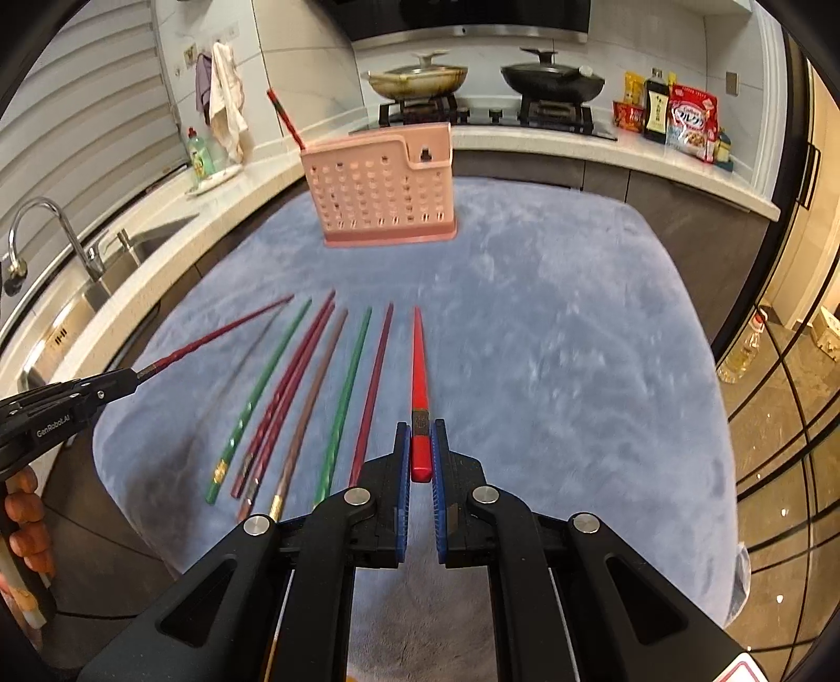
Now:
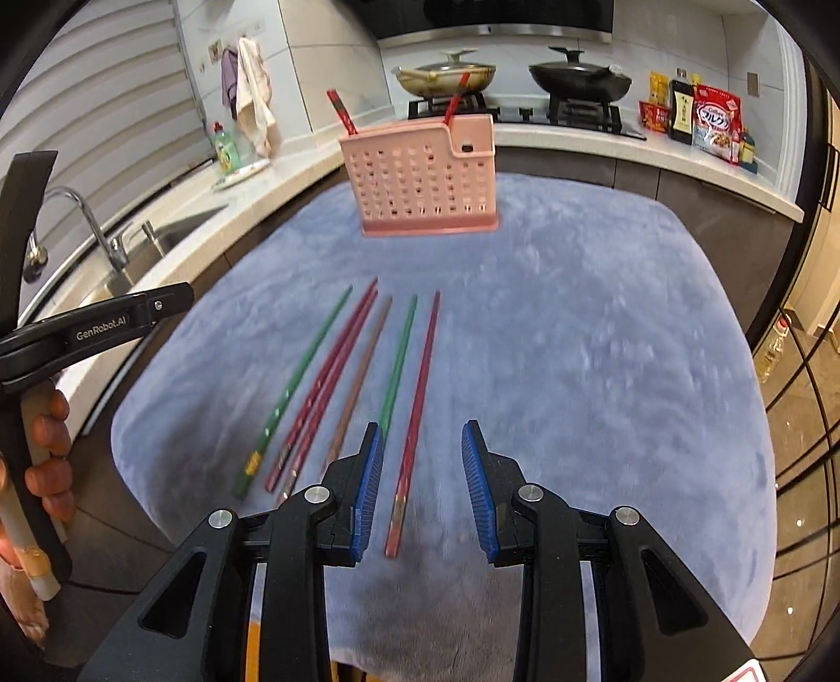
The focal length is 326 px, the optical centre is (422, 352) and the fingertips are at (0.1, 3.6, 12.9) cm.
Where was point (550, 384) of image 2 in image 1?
[497, 393]
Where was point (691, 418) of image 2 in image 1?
[642, 427]
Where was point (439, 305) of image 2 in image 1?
[391, 317]
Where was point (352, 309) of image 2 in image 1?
[310, 322]
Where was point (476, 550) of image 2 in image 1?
[423, 550]
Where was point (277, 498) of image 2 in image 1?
[244, 503]
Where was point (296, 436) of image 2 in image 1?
[258, 446]
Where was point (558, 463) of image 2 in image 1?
[501, 471]
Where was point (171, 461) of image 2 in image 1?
[148, 469]
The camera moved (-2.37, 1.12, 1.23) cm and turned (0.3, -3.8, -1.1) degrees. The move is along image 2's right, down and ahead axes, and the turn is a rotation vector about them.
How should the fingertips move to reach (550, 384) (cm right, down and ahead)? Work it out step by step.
Match in image 1: (497, 393)
Lens distortion: too large to triangulate
Depth ≈ 23.4 cm
Right of the camera ≈ 9.8 cm
Down from the camera ≈ 2.4 cm
From the fingertips = (right, down, depth) - fingertips = (9.8, 2.4, 23.4) - (0.1, 3.6, 12.9) = (9.7, -1.2, 10.5) cm
Between the fingers? no
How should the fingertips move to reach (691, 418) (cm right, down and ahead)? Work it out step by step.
Match in image 1: (642, 427)
Lens distortion: too large to triangulate
Depth ≈ 18.7 cm
Right of the camera ≈ 21.2 cm
Down from the camera ≈ 5.2 cm
From the fingertips = (right, down, depth) - fingertips = (21.2, 5.2, 18.7) - (0.1, 3.6, 12.9) = (21.1, 1.6, 5.8) cm
Between the fingers? no
